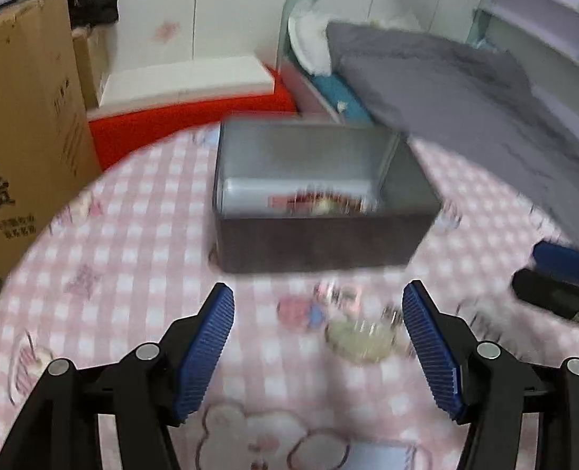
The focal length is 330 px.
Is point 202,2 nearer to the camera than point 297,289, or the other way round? point 297,289
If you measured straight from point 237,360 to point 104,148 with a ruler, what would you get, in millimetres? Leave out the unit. 1039
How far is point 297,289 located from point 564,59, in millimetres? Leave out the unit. 1705
